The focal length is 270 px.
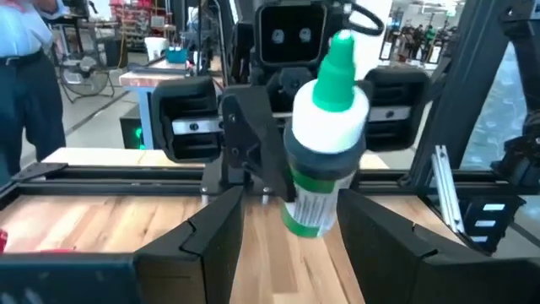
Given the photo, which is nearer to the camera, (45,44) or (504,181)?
(504,181)

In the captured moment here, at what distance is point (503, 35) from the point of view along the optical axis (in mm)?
427

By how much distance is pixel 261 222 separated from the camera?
1.469ft

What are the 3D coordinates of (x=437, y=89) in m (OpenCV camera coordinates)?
(0.283, -0.111, 0.462)

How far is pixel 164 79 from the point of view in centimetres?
136.9

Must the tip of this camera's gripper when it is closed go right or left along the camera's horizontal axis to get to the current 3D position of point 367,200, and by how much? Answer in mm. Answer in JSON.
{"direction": "right", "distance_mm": 22}

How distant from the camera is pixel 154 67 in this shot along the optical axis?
1.55m

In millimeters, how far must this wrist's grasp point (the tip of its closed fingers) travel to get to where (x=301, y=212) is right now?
25

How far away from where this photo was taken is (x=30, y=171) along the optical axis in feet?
1.60

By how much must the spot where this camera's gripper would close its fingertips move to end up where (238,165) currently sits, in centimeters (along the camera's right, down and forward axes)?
(-3.4, -1.1, 8.6)

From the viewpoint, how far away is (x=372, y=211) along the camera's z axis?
0.274ft

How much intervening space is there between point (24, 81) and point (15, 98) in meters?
0.09

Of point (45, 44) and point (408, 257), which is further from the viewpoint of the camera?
point (45, 44)

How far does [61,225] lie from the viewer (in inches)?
16.04

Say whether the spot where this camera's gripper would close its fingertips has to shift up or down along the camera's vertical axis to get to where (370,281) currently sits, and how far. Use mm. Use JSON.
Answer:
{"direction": "down", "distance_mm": 19}

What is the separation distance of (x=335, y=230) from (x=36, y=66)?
163.6 centimetres

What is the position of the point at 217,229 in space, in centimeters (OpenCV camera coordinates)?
(-1.4, 1.9, 7.0)

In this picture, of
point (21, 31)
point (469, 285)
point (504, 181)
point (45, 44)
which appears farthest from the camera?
point (45, 44)

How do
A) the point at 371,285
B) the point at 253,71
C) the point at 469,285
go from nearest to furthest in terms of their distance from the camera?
1. the point at 469,285
2. the point at 371,285
3. the point at 253,71

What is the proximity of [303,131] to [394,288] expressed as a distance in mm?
55

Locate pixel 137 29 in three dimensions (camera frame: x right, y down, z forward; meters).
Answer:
(-2.263, -2.100, 4.550)

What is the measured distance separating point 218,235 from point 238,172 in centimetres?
42.6

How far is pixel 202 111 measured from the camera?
0.20 metres

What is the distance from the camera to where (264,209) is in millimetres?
480

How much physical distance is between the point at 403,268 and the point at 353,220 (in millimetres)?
27

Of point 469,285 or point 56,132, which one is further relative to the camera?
point 56,132

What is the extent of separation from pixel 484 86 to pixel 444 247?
0.53 meters
